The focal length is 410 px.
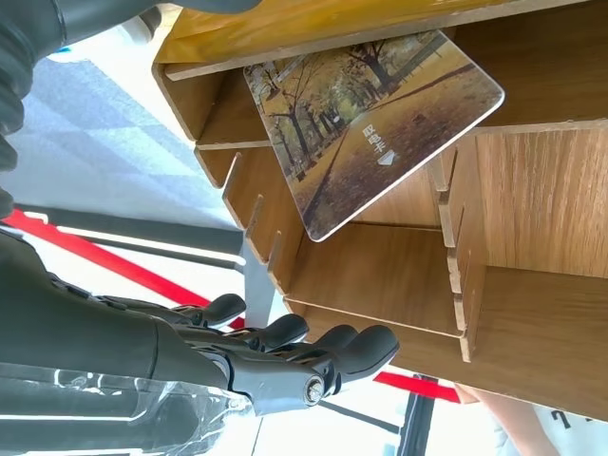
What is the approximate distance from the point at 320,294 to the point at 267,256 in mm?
35

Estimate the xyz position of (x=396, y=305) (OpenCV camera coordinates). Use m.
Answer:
(0.044, 0.037, 0.195)

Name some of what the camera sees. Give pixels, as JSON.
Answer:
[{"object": "room key card", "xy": [375, 123]}]

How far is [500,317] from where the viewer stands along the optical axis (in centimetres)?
19.5

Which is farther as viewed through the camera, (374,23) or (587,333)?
(587,333)

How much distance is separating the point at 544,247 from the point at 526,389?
0.06 metres

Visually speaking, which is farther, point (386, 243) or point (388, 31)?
point (386, 243)

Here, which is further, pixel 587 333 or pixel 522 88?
pixel 587 333

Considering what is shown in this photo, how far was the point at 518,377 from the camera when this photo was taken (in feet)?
0.59

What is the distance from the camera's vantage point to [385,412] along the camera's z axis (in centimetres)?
329.7

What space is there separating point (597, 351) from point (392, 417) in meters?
3.47

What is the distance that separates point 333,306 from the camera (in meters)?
0.21

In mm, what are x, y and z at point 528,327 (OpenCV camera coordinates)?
(102, 45, 188)

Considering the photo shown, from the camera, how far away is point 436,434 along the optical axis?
10.076 feet

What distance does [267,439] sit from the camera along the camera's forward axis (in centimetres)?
355.8

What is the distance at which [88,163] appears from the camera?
9.440 ft

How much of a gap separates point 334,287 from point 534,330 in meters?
0.09

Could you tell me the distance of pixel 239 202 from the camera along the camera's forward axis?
19.2 centimetres
